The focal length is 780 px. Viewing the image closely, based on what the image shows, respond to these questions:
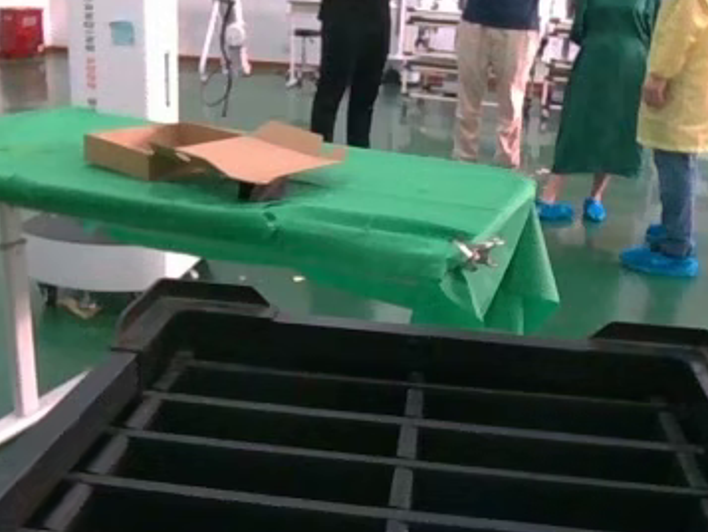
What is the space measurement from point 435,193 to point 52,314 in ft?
5.17

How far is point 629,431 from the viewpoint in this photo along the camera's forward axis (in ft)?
1.41

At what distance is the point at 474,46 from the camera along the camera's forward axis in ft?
11.87

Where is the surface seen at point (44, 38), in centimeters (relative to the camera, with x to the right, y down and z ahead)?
(-283.7, -209.2, 725.0)

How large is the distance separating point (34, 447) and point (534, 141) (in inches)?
187.10

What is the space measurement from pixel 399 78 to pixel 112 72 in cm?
466.8

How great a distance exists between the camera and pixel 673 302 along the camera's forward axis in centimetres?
289.6

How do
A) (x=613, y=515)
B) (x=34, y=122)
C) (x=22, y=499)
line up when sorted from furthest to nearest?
(x=34, y=122), (x=613, y=515), (x=22, y=499)

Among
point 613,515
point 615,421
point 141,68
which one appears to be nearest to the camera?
point 613,515

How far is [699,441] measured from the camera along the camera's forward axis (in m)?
0.40

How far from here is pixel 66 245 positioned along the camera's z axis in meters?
2.31

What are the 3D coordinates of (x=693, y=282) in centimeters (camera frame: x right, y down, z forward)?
(139.2, 7.0, 310.8)

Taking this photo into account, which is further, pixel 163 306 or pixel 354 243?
pixel 354 243

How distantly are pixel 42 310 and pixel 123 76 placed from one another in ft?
2.52

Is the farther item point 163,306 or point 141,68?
point 141,68

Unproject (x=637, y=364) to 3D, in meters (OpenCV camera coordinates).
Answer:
(0.163, 0.057, 0.439)

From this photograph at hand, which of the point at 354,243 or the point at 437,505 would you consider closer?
the point at 437,505

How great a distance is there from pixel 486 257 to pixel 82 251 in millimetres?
1568

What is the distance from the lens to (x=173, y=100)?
253.4cm

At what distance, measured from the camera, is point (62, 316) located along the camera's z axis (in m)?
2.43

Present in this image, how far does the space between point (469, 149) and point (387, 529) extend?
3.69 meters

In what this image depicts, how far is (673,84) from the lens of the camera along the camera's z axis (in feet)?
8.59

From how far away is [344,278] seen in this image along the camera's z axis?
1.12 metres
